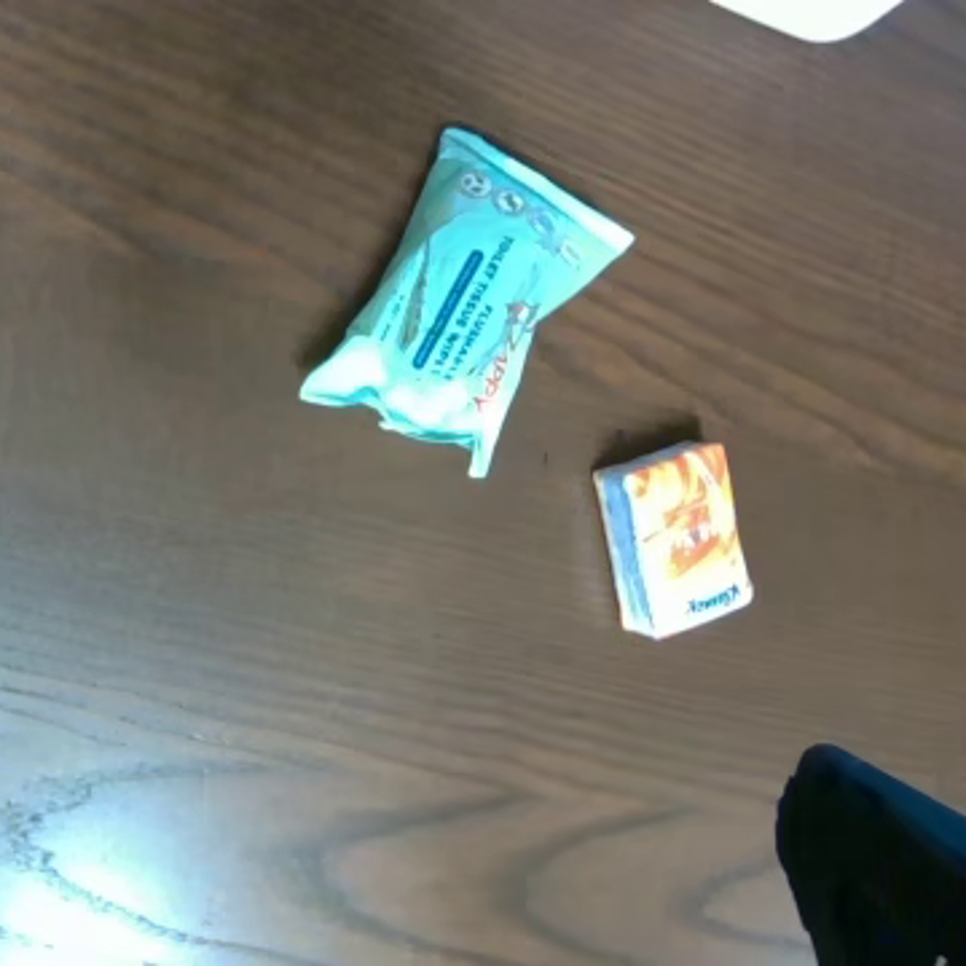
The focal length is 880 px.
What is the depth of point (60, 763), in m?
0.322
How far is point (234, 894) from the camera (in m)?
0.344
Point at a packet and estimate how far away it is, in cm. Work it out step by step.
Location: (505, 250)
Edge pixels: (400, 432), (542, 179)
Apparent size = √((542 - 400)² + (432 - 179)²) = 290 px
Physical size ≈ 11.7 cm
Depth = focal length · physical size / apparent size = 880 · 11.7 / 290 = 35.5 cm
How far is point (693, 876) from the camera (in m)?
0.411
